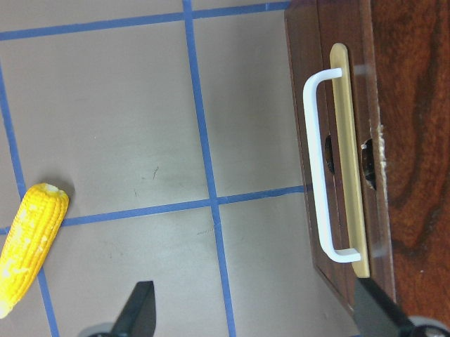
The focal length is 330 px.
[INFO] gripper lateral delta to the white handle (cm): right 8.4
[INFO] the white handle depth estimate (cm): 28.0
